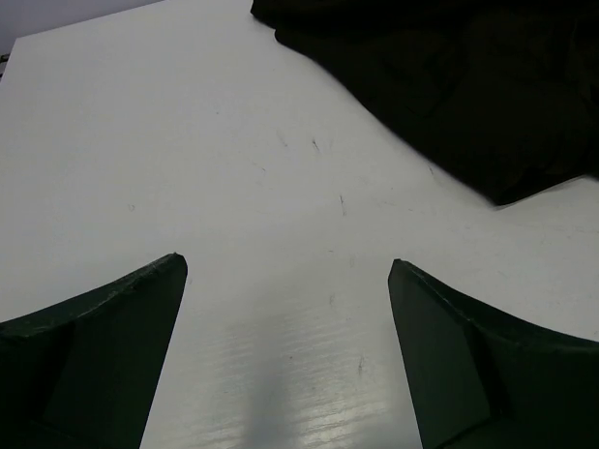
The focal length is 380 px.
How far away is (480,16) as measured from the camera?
0.300 m

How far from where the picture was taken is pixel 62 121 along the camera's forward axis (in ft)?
1.133

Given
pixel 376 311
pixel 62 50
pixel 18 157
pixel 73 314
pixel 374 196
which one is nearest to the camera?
pixel 73 314

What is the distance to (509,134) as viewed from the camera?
9.35 inches

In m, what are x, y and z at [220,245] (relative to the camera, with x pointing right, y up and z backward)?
(-0.052, -0.014, -0.251)

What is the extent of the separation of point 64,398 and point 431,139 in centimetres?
25.0

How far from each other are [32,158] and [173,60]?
6.12 inches

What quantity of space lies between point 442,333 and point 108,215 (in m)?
0.258

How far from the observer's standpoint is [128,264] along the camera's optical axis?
0.834 feet

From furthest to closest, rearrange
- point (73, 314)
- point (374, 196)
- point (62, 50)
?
point (62, 50), point (374, 196), point (73, 314)

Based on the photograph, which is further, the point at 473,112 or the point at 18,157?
the point at 18,157

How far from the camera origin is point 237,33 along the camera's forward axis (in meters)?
0.377

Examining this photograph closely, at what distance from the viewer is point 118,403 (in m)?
0.100

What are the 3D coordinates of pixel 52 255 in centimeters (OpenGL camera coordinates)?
(-17.5, -2.2, -26.7)

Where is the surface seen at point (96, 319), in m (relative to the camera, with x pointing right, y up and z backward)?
(-0.048, -0.023, -0.090)

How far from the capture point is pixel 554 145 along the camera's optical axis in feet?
0.749

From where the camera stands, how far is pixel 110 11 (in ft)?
1.419

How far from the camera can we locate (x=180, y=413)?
0.656 feet

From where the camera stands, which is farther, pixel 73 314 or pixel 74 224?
pixel 74 224

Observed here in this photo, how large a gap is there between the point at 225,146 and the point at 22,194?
0.170 metres

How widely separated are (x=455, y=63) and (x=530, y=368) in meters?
0.283

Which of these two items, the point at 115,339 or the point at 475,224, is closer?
the point at 115,339

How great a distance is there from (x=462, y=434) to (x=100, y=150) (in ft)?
1.080
